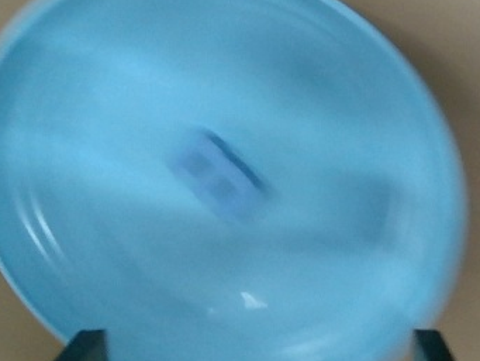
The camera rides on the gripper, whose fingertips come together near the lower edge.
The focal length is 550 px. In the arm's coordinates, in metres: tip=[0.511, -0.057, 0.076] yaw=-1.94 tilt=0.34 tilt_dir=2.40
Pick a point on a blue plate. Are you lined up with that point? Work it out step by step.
Blue plate: at (95, 47)
Spot straight below the gripper: (293, 214)
Offset right in the image ≈ -0.076 m
Offset up in the image ≈ 0.072 m
Image right, in the arm's axes = (cos(yaw), sin(yaw)) = (cos(-1.94), sin(-1.94)) = (-0.361, -0.933)
Image up, in the arm's axes = (-sin(yaw), cos(yaw)) = (0.933, -0.361)
Move = offset right × image right + offset up × image up = -0.076 × (-0.361, -0.933) + 0.072 × (0.933, -0.361) = (0.095, 0.045) m
New position = tip + move = (0.511, -0.057) + (0.095, 0.045) = (0.606, -0.012) m
Length of the move = √(0.095² + 0.045²) = 0.105 m
Lined up (within 0.02 m)? 0.105 ≥ 0.02, so no
